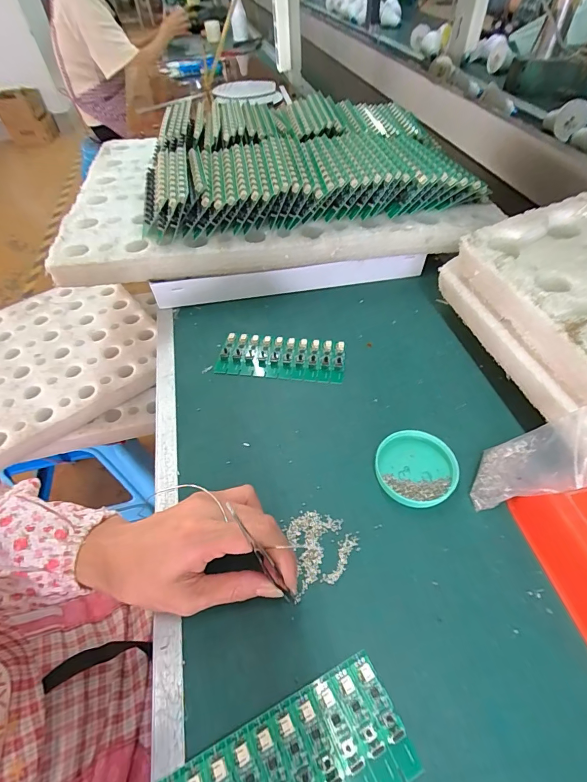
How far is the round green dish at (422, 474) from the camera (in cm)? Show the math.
Endpoints: (374, 469), (459, 469)
True span ≈ 7.3 cm
Span in pixels = 459 - 374 = 85 px
Focal length ≈ 370 px
Distance = focal length × true span / span in pixels = 370 × 7.3 / 85 = 31.8 cm
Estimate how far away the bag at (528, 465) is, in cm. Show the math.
Endpoints: (472, 485), (586, 460)
True span ≈ 8.7 cm
Span in pixels = √((586 - 472)² + (485 - 460)²) = 117 px
Distance = focal length × true span / span in pixels = 370 × 8.7 / 117 = 27.5 cm
